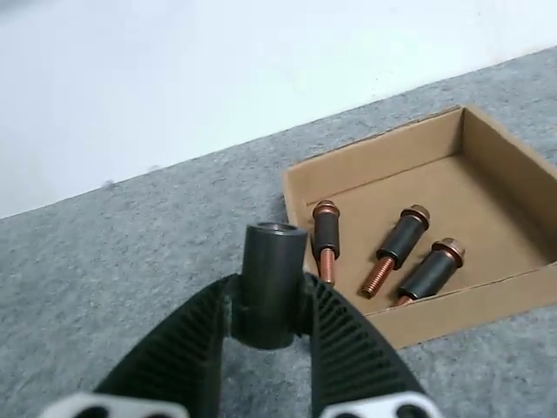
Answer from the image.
In the comparison between the upright black sleeve @ (x=271, y=270) and the spot at (x=519, y=155), the closer to the camera is the upright black sleeve @ (x=271, y=270).
The camera is separated from the spot at (x=193, y=91) by 42.3 cm.
Measured in 3D, the distance from the upright black sleeve @ (x=271, y=270) to the box @ (x=365, y=165) is 21.3 cm.
Comparing the spot at (x=120, y=16) and the spot at (x=388, y=220), the more distant object is the spot at (x=120, y=16).
From where the picture was taken, the box @ (x=365, y=165) is about 31.2 cm away.
The Euclidean distance from the spot at (x=113, y=380) to the spot at (x=519, y=155) measures 25.1 cm.
Out of the spot at (x=9, y=111) and the spot at (x=113, y=380), the one further from the camera is the spot at (x=9, y=111).
